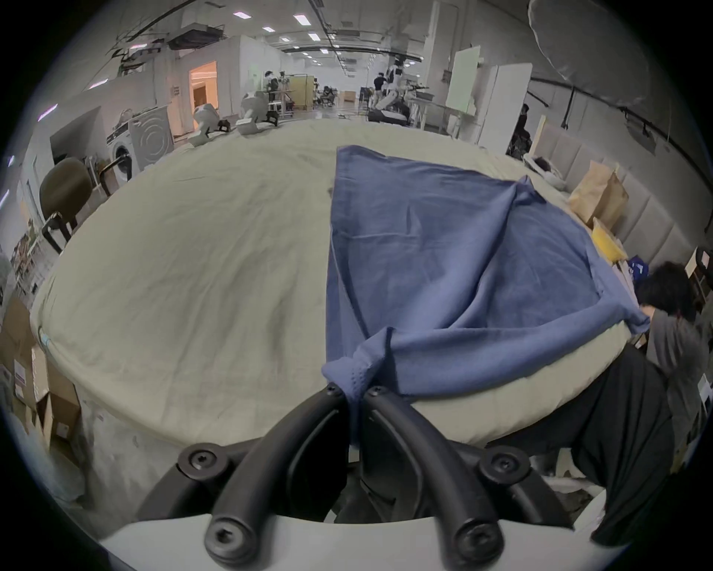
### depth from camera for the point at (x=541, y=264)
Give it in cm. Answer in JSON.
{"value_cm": 20.8}

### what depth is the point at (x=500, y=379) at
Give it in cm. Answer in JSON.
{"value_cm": 11.0}

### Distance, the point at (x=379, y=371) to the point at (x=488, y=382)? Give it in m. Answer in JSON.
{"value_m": 0.074}

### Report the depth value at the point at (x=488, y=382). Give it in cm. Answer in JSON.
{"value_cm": 10.9}

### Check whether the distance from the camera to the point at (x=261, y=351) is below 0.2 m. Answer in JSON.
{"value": true}

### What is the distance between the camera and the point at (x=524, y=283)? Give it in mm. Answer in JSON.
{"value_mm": 178}

